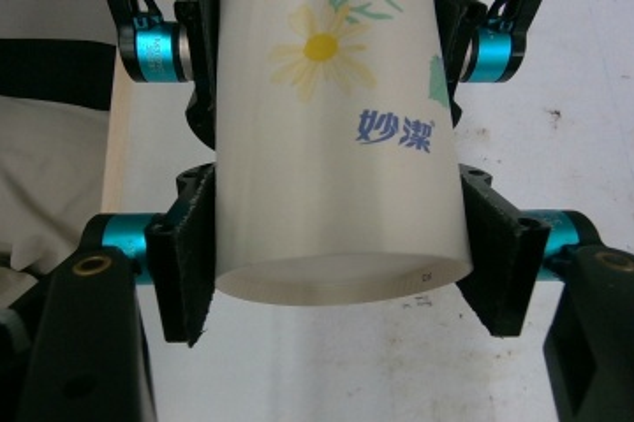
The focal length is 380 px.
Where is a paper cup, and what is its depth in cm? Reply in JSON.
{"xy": [342, 232], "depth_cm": 6.3}
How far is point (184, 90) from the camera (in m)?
0.229
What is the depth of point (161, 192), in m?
0.213
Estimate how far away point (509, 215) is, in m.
0.074
